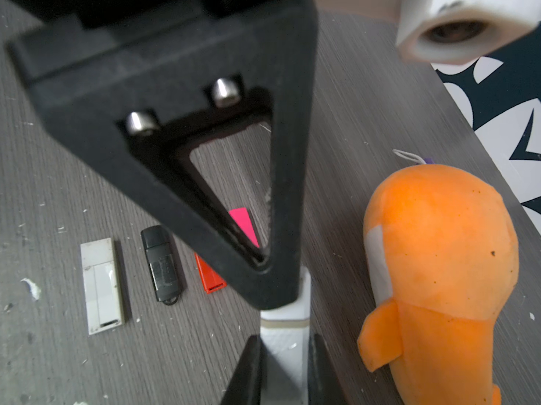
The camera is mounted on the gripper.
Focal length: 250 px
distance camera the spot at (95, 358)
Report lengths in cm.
16.1 centimetres

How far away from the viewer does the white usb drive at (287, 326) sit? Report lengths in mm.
88 millimetres

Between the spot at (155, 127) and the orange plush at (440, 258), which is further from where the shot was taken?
the orange plush at (440, 258)

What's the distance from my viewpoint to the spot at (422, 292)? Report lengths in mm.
160 millimetres

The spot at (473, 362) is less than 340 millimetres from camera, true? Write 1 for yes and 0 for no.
1

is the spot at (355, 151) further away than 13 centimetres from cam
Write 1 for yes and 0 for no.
1

